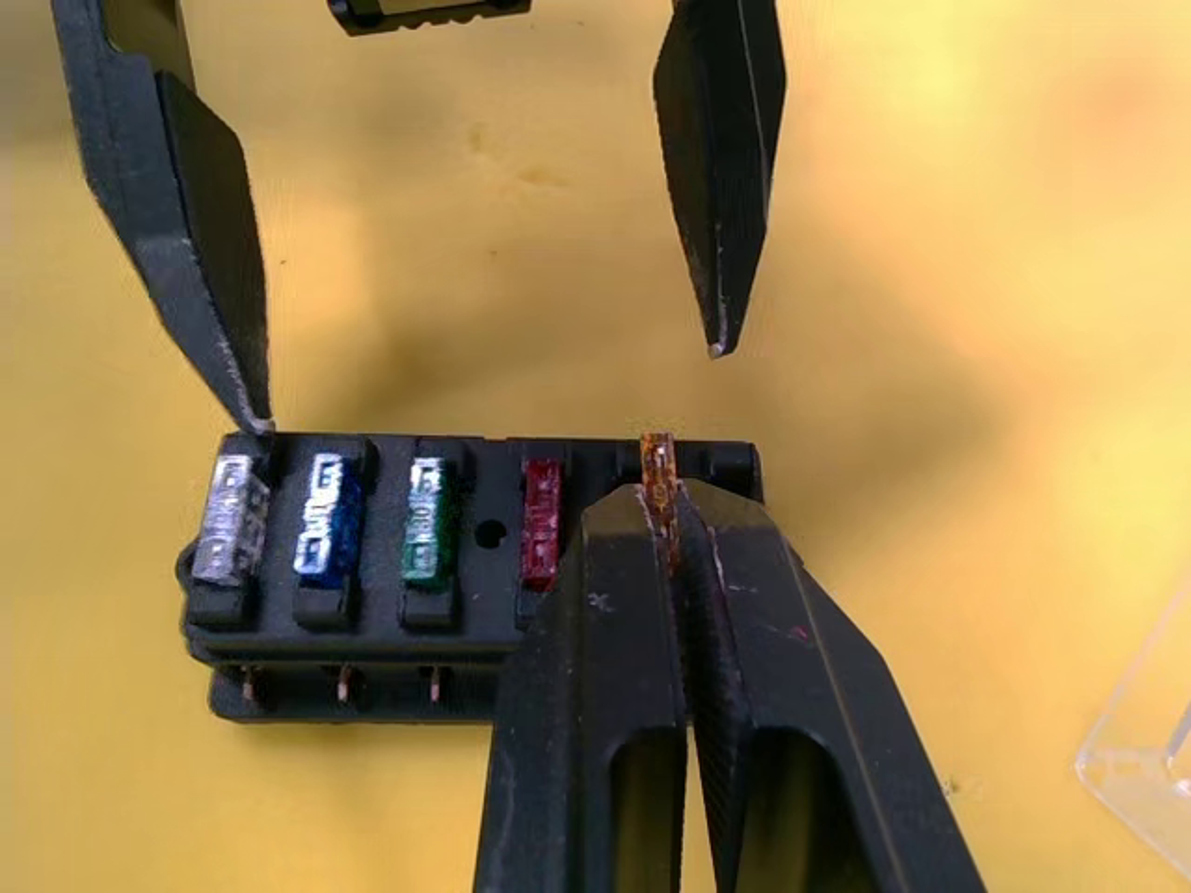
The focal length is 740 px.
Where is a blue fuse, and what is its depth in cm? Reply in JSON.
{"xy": [328, 544], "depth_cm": 11.8}
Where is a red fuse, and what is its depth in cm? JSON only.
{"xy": [544, 473], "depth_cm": 12.4}
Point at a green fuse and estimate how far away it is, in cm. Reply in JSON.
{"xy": [428, 553], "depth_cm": 11.7}
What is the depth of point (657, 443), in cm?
10.7
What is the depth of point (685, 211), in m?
0.14
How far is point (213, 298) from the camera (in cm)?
11.4
